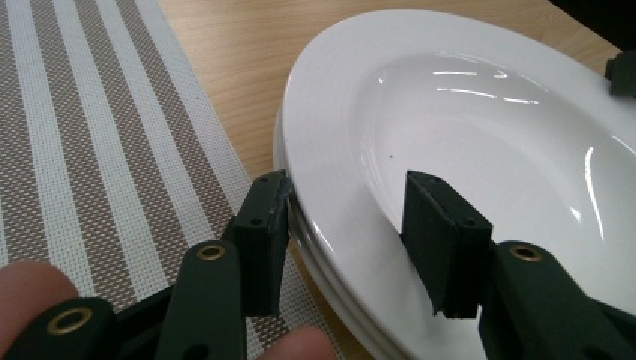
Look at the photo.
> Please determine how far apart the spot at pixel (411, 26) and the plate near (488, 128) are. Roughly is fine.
Between the spot at pixel (411, 26) and the plate near (488, 128), the distance is 0.07 metres.
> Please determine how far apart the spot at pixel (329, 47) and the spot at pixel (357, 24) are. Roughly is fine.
Between the spot at pixel (329, 47) and the spot at pixel (357, 24), the distance is 0.03 metres.
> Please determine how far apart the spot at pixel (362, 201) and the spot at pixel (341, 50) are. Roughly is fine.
Between the spot at pixel (362, 201) and the spot at pixel (341, 50), the distance is 0.09 metres.
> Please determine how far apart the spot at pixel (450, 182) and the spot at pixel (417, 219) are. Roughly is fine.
Between the spot at pixel (450, 182) and the spot at pixel (417, 219), the distance is 0.09 metres.
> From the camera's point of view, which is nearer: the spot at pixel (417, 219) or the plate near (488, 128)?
Between the spot at pixel (417, 219) and the plate near (488, 128), the lens is nearest to the spot at pixel (417, 219).
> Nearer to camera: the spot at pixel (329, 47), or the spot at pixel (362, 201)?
Weighing the spot at pixel (329, 47) against the spot at pixel (362, 201) for camera distance, the nearer is the spot at pixel (362, 201).
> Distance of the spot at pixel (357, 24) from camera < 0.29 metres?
yep
